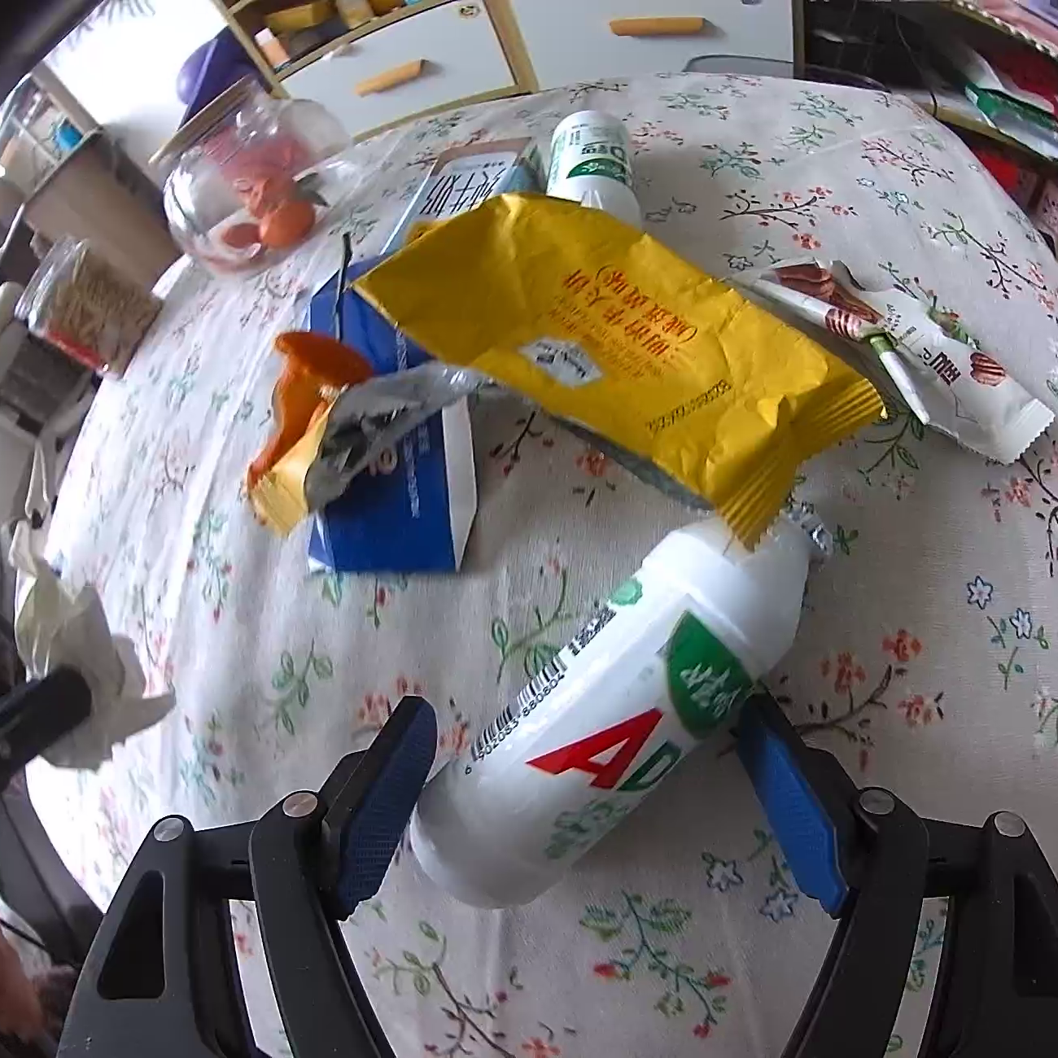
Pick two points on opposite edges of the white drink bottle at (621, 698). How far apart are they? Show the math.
Actual size ~ 3.2 cm
Edge pixels: (566, 645), (683, 757)
Size in the image = sqrt((683 - 566)**2 + (757 - 645)**2) = 162 px
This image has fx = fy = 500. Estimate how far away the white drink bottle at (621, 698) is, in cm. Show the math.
Depth = focal length * actual size / size in the image = 500 * 3.2 / 162 = 9.9 cm
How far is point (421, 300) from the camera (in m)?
0.10
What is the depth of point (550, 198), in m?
0.11
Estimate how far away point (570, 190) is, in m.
0.14
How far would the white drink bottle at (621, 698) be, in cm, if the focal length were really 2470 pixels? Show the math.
Depth = focal length * actual size / size in the image = 2470 * 3.2 / 162 = 48.8 cm
